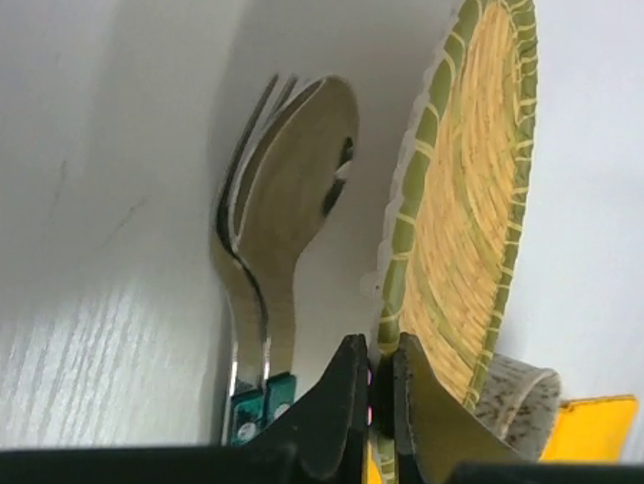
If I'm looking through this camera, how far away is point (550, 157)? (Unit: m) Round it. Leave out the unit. 0.31
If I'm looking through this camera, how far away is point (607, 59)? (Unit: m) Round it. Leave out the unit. 0.33
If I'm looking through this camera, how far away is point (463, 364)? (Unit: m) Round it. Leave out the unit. 0.23
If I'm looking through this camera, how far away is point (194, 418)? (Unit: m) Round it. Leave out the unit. 0.18
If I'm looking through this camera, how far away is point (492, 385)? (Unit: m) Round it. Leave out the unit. 0.28
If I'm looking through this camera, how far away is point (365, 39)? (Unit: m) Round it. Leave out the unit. 0.19
